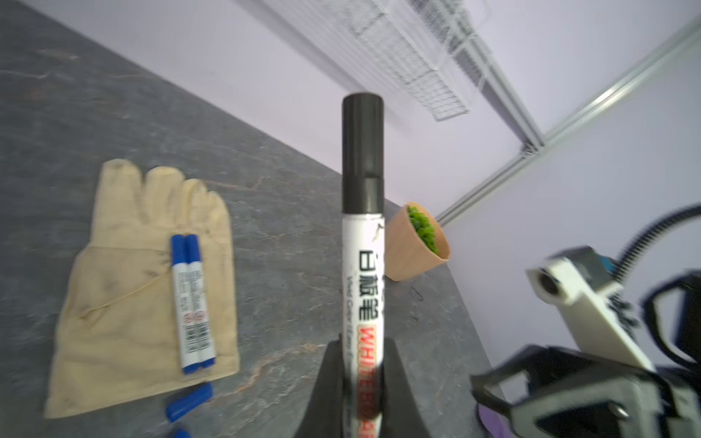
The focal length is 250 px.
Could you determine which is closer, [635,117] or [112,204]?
[112,204]

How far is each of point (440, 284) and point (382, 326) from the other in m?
0.650

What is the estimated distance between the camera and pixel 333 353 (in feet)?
0.268

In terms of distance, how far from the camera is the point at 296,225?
0.443 m

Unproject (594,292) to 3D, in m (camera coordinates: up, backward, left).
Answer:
(-0.057, -0.195, -0.189)

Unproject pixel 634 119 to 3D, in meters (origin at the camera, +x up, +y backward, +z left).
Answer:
(0.222, -0.612, -0.693)

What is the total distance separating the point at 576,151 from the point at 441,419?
725 millimetres

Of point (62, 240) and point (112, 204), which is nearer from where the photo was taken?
point (62, 240)

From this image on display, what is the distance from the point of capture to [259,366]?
279 mm

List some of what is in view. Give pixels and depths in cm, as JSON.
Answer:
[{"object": "black-capped pen", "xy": [362, 265], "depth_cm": 7.4}]

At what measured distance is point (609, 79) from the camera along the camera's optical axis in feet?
2.071

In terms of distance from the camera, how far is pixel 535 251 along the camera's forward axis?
67.0 centimetres

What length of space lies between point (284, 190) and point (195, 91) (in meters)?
0.238

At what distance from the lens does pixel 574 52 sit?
0.561 m

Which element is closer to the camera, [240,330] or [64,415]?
[64,415]

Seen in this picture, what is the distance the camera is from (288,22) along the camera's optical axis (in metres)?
0.434

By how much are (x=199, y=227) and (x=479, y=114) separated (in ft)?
2.217

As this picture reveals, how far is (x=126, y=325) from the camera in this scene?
0.726 ft
